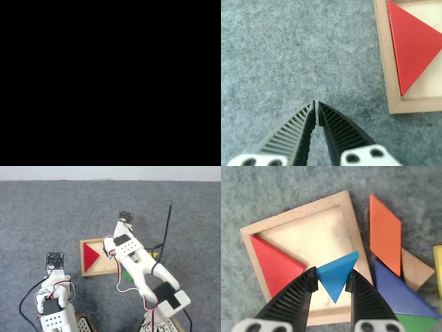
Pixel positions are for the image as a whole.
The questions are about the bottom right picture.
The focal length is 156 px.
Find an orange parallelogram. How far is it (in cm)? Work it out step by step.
Location: (385, 233)
Endpoints: (369, 235), (400, 235)
Span in the image = 400 - 369 = 31 px
Physical span ≈ 2.6 cm
Depth = focal length × physical span / span in the image = 156 × 2.6 / 31 = 13.1 cm
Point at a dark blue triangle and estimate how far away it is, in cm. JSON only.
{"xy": [397, 290], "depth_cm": 13.8}
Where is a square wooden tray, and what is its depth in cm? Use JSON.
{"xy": [295, 216], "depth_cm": 15.7}
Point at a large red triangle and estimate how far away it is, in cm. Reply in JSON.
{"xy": [276, 262], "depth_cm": 17.2}
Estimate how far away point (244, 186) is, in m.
0.180
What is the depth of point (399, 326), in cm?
7.3
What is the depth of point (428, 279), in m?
0.141
